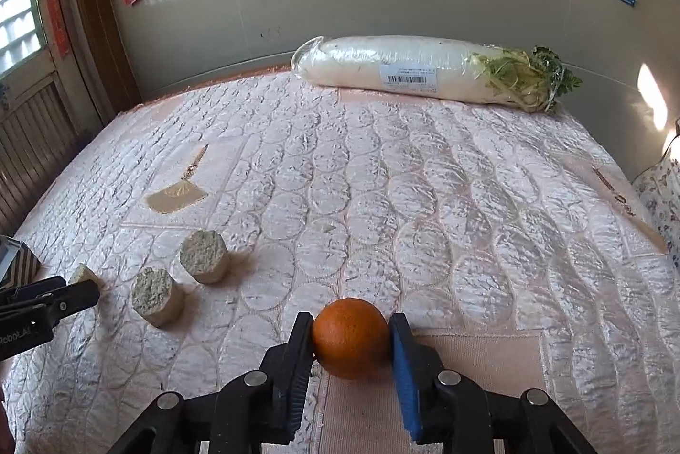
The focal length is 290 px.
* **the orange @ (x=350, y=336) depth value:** 10.0 centimeters
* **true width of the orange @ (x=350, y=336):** 2.9 centimeters
